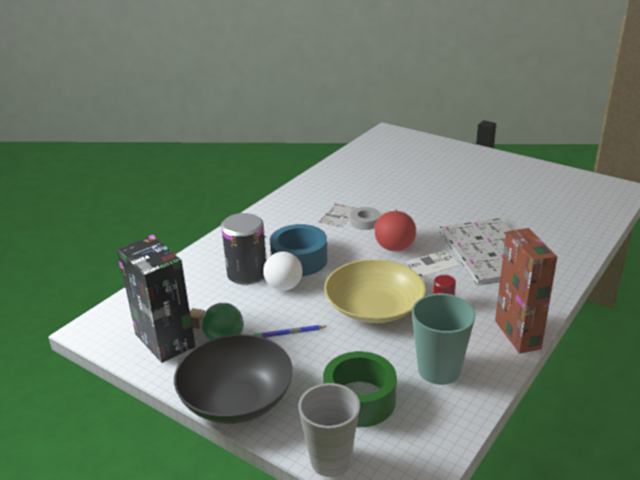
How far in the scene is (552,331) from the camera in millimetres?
1145

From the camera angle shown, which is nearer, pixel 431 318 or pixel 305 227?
pixel 431 318

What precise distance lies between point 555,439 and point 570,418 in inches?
4.27

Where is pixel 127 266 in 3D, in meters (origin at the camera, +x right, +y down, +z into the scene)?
(-0.286, 0.039, 1.070)

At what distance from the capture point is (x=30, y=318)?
2753mm

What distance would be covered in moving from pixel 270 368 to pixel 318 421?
0.15 meters

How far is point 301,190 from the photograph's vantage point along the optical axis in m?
1.57

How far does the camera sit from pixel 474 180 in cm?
159.1

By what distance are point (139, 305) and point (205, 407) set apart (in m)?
0.19

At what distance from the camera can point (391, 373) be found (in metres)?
1.00

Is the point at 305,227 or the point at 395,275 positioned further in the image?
the point at 305,227

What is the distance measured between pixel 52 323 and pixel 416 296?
1935 mm

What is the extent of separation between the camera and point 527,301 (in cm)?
104.8

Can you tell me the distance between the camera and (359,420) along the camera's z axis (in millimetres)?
978

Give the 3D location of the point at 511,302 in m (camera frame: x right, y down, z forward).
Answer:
(0.292, 0.095, 1.099)

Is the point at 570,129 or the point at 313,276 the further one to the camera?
the point at 570,129

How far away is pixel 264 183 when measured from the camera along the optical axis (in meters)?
3.65
